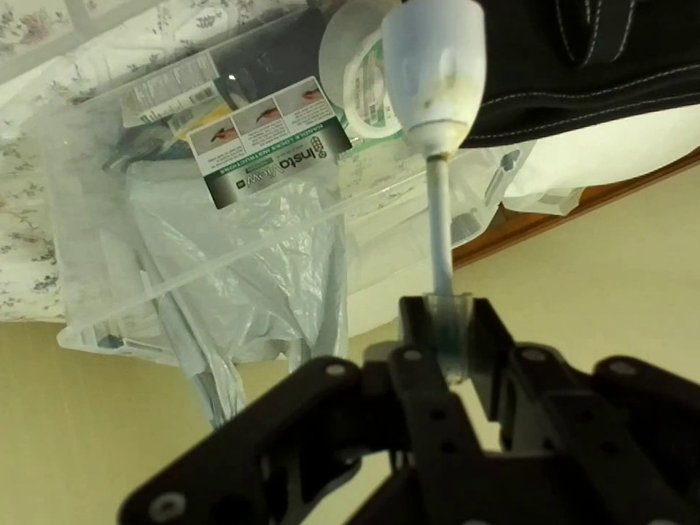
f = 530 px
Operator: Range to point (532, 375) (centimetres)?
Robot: Roughly 12 centimetres.
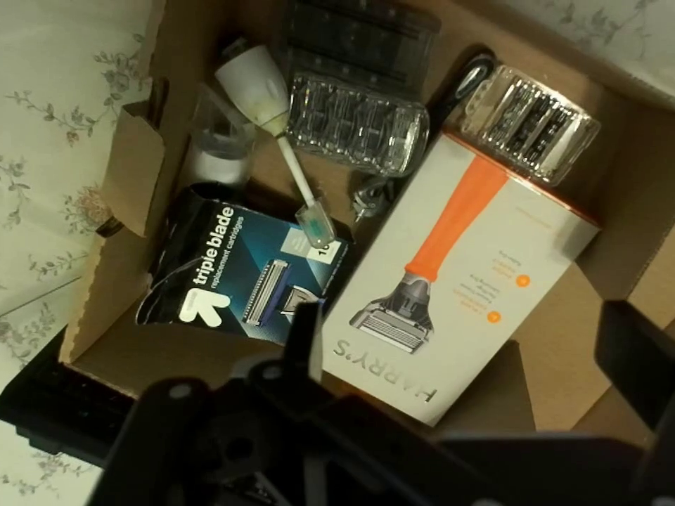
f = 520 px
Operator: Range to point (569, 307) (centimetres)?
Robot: Roughly 35 centimetres.
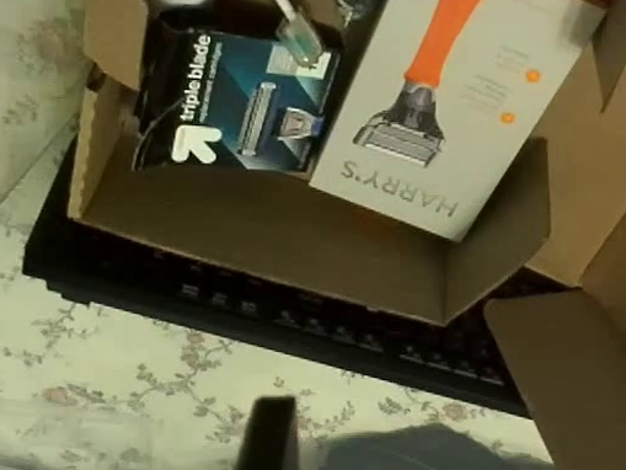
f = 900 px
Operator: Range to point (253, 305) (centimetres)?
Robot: Roughly 60 centimetres.
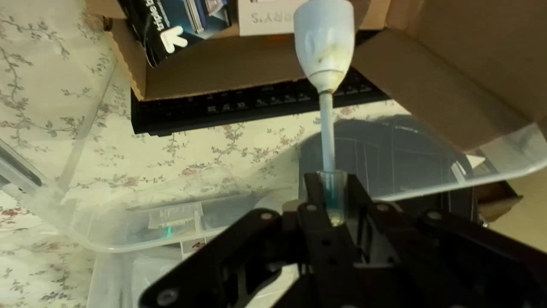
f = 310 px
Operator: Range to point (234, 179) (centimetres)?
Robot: Roughly 75 centimetres.
